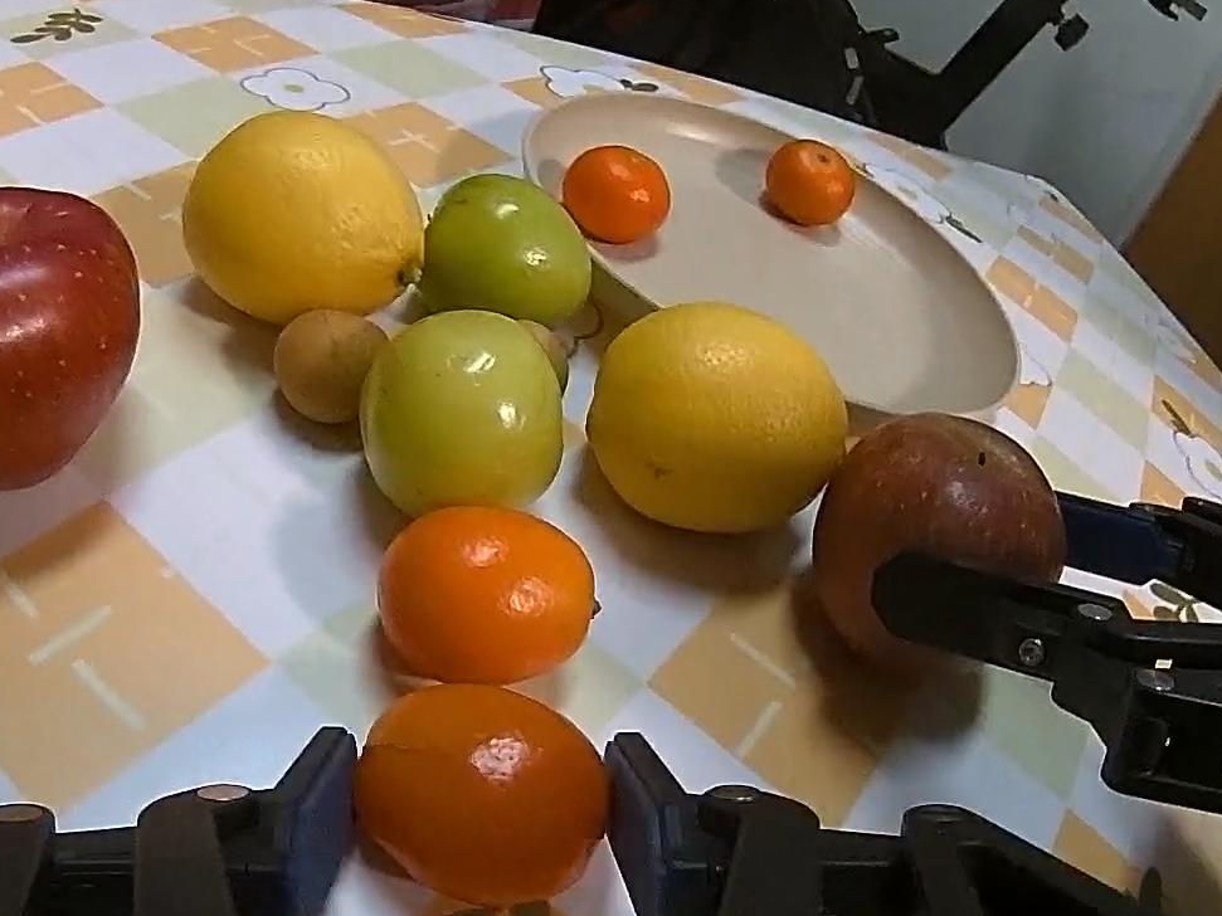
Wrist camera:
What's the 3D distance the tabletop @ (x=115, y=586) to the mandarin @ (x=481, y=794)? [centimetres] roughly 9.4 cm
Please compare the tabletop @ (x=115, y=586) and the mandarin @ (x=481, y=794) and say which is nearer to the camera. the mandarin
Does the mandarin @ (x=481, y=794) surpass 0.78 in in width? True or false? true
